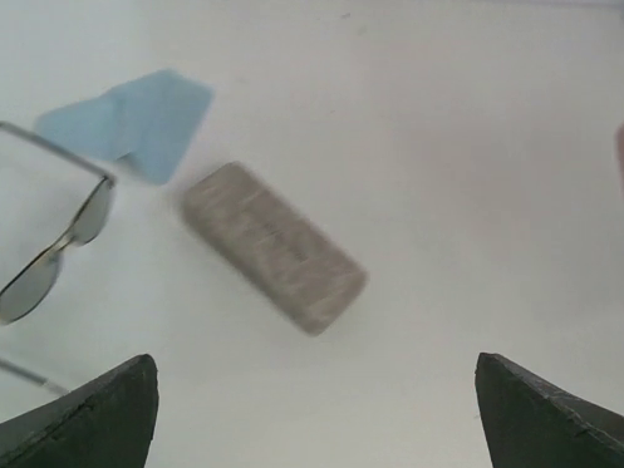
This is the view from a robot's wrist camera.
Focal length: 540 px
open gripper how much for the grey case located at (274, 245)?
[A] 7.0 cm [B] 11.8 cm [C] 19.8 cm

[A]

